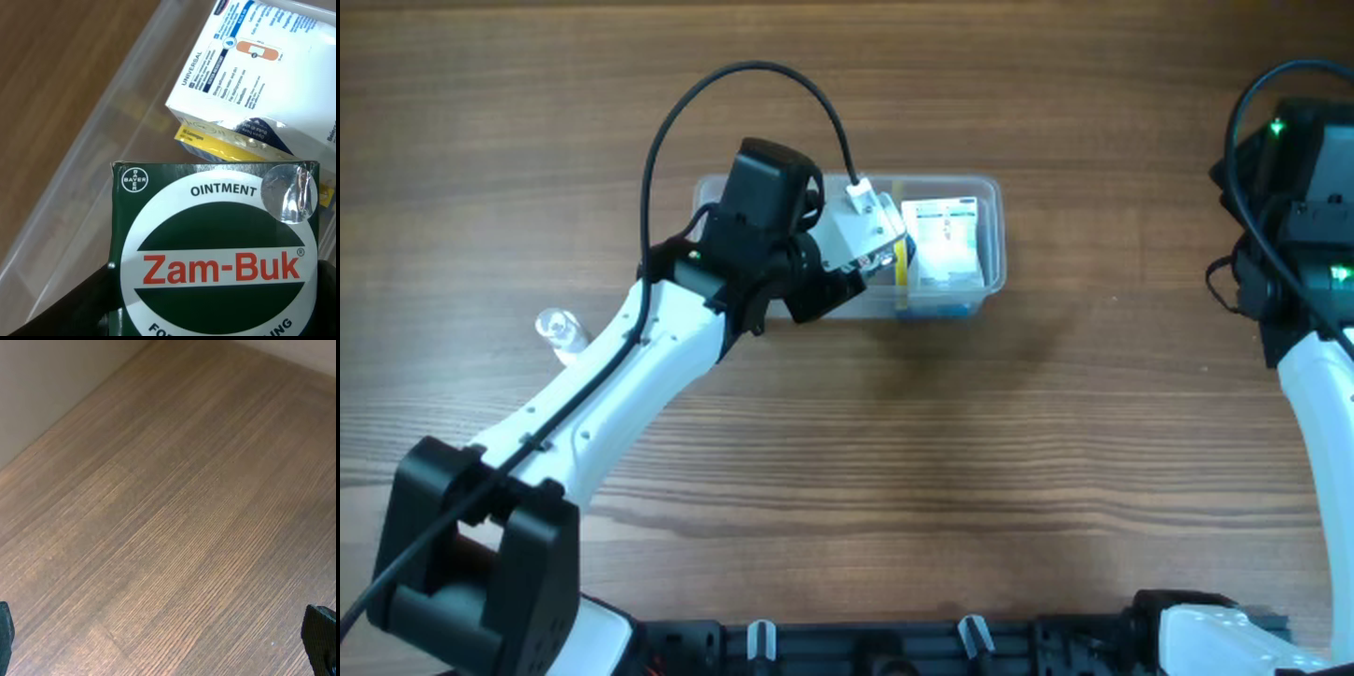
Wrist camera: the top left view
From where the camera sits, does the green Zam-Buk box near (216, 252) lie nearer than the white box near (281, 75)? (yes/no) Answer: Yes.
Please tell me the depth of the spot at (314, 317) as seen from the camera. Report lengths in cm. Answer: 8
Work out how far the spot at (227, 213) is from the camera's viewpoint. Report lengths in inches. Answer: 3
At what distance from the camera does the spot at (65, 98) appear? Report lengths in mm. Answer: 308
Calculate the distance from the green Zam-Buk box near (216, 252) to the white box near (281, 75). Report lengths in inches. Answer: 4
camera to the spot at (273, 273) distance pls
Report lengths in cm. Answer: 8
